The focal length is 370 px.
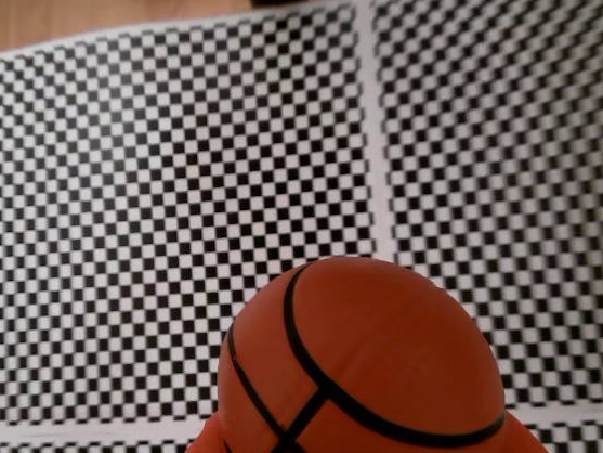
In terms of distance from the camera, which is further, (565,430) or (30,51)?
(30,51)

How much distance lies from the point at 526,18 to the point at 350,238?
0.454 ft

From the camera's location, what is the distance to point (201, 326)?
187 millimetres

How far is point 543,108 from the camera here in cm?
18.3

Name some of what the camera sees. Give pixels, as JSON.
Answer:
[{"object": "orange-brown basketball", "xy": [362, 377]}]

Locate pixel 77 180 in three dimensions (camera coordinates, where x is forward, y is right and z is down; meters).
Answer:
(0.197, -0.118, -0.024)

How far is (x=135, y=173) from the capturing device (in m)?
0.20

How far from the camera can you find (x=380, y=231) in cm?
18.5

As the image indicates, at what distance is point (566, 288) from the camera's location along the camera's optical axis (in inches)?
6.95

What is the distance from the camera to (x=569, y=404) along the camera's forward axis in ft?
0.56

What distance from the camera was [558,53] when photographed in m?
0.18

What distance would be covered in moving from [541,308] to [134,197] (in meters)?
0.21

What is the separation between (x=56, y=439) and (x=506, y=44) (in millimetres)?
298

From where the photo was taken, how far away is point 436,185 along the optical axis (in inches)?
7.27

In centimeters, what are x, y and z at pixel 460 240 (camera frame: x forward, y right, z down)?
(18.2, 7.6, 0.6)

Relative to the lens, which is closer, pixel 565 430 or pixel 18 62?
pixel 565 430

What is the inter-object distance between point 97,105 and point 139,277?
3.72 inches
